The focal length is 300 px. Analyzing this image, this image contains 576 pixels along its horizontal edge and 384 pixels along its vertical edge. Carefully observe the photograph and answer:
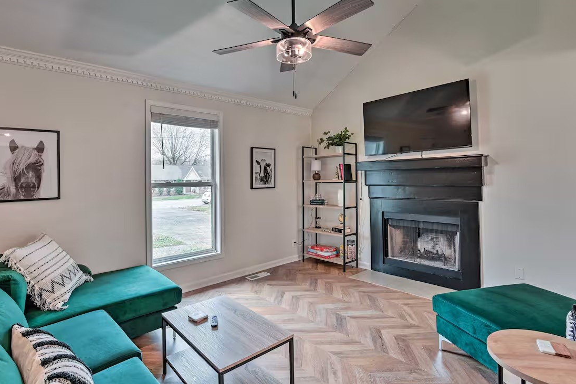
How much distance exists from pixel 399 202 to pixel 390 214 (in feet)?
0.73

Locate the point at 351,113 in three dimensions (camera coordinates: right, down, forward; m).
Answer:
(0.94, -1.17, 4.42)

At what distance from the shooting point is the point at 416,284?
3721 mm

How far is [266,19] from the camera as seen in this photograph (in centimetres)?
188

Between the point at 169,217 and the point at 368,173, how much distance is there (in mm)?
2662

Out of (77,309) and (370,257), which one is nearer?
(77,309)

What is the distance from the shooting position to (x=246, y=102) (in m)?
4.12

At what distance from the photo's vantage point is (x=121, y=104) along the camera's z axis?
3086mm

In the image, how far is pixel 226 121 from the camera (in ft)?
12.9

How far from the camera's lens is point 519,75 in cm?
295

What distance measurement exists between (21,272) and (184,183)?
178 cm

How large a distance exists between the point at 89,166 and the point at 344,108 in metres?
3.40

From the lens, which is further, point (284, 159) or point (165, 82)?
point (284, 159)

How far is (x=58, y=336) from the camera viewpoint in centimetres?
174

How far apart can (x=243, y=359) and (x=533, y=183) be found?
311 cm

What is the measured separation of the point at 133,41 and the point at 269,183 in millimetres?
2420

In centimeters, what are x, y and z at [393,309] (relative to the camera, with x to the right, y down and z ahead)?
(109, 121, 306)

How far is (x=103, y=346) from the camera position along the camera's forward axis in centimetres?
165

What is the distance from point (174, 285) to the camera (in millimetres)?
2624

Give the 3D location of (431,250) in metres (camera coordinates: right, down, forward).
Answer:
(1.83, 0.74, 3.76)

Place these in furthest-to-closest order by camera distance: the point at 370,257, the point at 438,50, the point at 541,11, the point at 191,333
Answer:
1. the point at 370,257
2. the point at 438,50
3. the point at 541,11
4. the point at 191,333

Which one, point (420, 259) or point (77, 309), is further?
point (420, 259)

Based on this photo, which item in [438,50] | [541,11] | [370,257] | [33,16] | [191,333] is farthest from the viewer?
[370,257]
